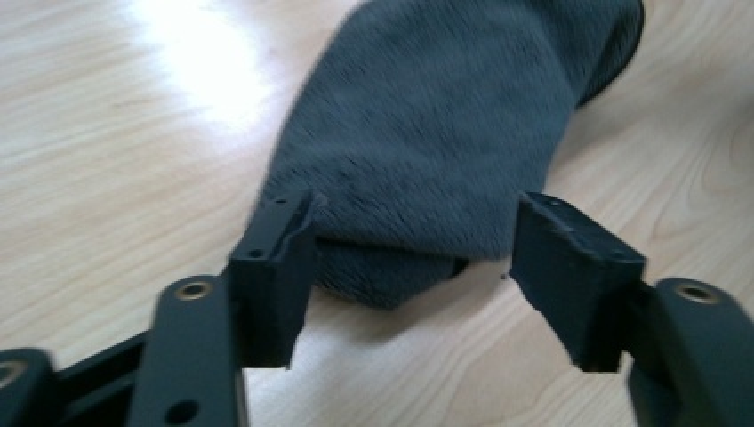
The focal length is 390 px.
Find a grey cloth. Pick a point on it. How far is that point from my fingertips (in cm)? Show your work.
Where the fingertips would meet: at (411, 220), depth: about 11.2 cm
Grey cloth: at (449, 84), depth: about 16.1 cm
Ahead = object depth - fingertip depth = 16.1 - 11.2 = 4.9 cm
Right of the fingertips: about 2.0 cm
Down from the fingertips: about -5.6 cm
Total distance = sqrt(ahead^2 + right^2 + down^2) = sqrt(4.9^2 + 2.0^2 + (-5.6)^2) = 7.7 cm
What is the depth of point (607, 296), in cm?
7.1
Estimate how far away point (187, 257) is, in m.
0.16
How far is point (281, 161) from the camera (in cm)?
14.0
